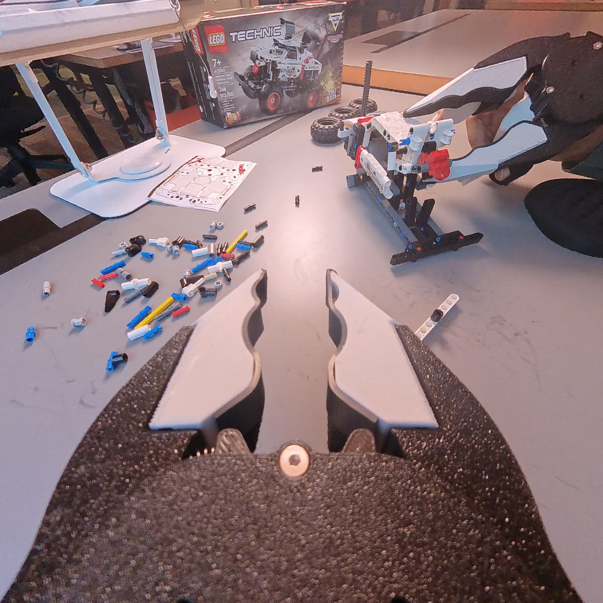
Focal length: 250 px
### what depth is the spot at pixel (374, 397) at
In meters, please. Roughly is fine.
0.07

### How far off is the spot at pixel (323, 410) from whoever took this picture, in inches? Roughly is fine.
7

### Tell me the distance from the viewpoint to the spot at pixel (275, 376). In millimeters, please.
190

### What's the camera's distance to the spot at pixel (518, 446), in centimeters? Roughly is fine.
16

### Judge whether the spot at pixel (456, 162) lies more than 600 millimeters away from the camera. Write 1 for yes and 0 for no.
0

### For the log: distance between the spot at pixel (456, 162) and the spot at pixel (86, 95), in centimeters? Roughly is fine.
382

